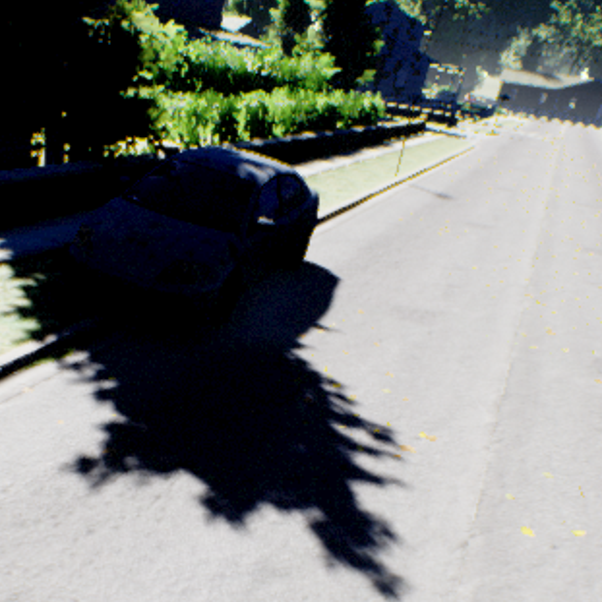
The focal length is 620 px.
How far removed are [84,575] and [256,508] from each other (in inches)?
55.3

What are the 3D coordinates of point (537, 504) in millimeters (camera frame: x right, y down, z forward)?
(1971, 1737, 5219)

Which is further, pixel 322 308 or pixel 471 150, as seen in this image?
pixel 471 150

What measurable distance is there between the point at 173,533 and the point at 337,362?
11.8ft

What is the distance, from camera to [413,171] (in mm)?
24123

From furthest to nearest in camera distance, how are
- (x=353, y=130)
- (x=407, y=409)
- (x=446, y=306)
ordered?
(x=353, y=130) → (x=446, y=306) → (x=407, y=409)

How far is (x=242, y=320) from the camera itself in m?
8.05

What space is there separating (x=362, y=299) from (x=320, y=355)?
247 centimetres

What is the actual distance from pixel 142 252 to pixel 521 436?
4450 millimetres

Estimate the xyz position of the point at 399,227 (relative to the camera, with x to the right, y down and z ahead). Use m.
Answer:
(2.15, -1.50, 15.09)

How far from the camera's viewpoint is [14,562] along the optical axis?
3.47m

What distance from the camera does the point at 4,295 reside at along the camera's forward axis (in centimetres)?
719

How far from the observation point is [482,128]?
195 feet

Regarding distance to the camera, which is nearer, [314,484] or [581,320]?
[314,484]

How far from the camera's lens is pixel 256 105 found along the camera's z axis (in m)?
19.6

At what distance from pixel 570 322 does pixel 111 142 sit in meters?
9.26

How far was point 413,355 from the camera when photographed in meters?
7.89

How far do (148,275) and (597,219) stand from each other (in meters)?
17.4

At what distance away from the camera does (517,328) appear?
9578 mm

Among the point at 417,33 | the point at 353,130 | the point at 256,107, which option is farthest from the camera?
the point at 417,33

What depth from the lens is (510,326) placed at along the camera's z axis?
960 cm

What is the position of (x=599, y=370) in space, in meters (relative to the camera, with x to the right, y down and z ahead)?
(3.82, 0.99, 8.49)

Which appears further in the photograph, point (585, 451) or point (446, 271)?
point (446, 271)
